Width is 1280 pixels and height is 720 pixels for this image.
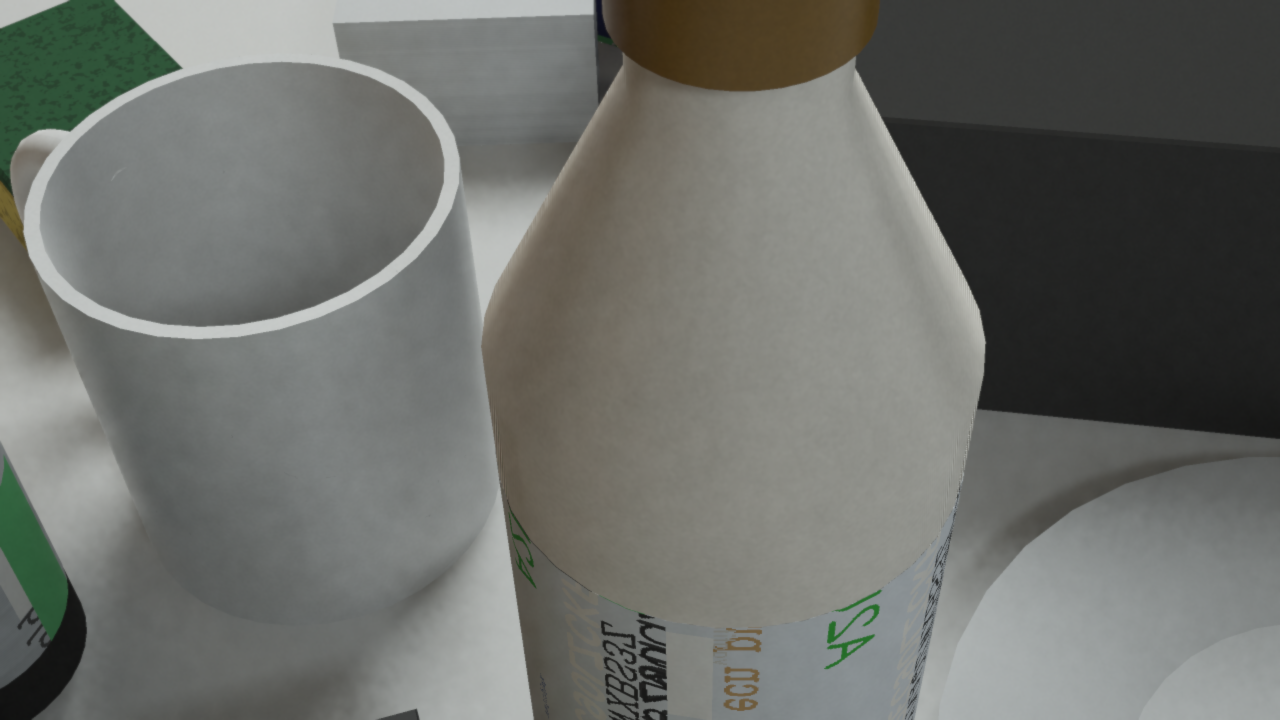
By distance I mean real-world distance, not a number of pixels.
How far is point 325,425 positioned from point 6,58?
20.1cm

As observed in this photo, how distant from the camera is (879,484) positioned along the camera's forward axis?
0.618ft

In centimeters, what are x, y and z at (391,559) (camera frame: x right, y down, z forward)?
(-5.4, 4.4, 34.4)

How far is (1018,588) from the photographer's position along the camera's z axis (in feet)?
1.106

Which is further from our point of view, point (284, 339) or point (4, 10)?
point (4, 10)

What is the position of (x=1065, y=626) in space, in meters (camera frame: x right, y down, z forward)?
(0.090, 0.056, 0.333)

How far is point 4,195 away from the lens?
0.418 m

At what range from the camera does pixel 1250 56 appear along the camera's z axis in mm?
340

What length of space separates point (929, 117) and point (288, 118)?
14.0cm

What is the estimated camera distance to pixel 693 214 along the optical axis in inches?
6.80

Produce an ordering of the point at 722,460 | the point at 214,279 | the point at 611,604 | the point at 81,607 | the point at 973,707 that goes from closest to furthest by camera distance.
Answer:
the point at 722,460 < the point at 611,604 < the point at 973,707 < the point at 81,607 < the point at 214,279

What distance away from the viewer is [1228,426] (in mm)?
380

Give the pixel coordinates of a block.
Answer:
(485,62)

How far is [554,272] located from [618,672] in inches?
2.40

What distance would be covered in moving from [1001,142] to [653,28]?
184 mm

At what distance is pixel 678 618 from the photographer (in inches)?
7.93

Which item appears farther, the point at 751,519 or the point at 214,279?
the point at 214,279

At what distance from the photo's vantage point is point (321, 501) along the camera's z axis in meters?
0.321
